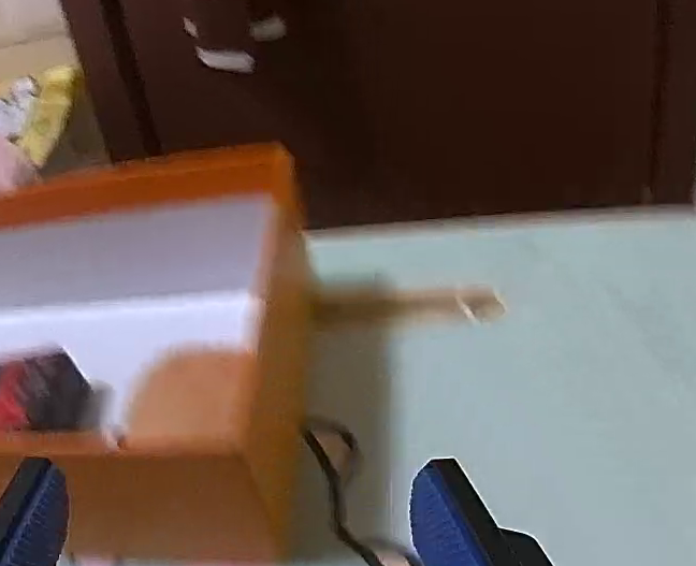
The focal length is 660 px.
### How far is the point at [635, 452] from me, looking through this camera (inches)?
7.8 in

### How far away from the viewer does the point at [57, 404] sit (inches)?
8.5 in

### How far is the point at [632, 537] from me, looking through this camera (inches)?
7.0 in

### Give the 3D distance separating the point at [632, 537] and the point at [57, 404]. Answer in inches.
7.8 in

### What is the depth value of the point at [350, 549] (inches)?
7.3 in

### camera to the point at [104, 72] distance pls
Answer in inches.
30.9 in

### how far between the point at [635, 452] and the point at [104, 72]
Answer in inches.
30.9 in

